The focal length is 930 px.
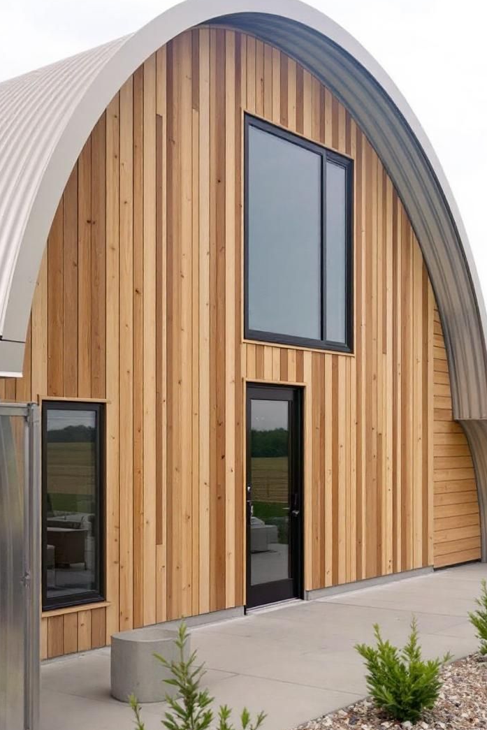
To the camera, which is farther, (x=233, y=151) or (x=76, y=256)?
(x=233, y=151)

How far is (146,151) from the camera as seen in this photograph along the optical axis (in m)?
8.35

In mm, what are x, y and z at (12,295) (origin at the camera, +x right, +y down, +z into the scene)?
(-1398, -419, 5707)

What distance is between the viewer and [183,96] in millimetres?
8806

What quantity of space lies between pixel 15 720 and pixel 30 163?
3.72m

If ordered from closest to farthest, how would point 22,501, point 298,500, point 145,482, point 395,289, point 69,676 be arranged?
1. point 22,501
2. point 69,676
3. point 145,482
4. point 298,500
5. point 395,289

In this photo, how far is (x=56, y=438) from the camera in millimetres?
7348

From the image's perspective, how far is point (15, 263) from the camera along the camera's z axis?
5868 mm

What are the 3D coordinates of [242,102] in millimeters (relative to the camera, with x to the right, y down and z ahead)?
(-13, -2670, 9546)

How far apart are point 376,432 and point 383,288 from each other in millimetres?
1845

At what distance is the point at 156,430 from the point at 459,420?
20.5ft

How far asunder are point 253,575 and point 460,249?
547 cm

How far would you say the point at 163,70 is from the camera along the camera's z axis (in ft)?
28.2

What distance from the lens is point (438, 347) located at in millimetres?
12954

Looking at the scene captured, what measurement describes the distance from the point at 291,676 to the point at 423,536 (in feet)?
20.0

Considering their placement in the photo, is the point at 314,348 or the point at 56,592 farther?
the point at 314,348

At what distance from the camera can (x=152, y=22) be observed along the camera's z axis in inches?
301

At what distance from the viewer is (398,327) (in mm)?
12037

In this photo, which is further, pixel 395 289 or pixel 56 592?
pixel 395 289

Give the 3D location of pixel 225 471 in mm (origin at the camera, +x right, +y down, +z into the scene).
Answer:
(-174, 1021, 8966)

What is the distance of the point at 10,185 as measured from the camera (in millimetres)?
6533

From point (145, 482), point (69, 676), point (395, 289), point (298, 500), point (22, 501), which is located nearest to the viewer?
point (22, 501)

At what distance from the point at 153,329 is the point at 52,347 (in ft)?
3.89
